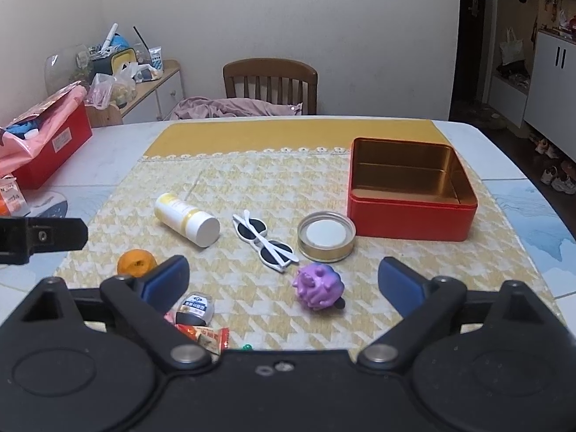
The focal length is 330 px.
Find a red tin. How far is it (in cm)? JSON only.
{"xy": [411, 187], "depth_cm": 54.7}
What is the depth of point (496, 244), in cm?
40.3
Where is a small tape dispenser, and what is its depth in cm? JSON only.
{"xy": [196, 308], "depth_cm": 33.4}
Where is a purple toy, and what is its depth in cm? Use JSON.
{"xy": [318, 286], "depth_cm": 32.3}
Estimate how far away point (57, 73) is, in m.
0.862
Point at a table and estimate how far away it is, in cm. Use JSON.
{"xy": [483, 158], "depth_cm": 61.7}
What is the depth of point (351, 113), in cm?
151.0
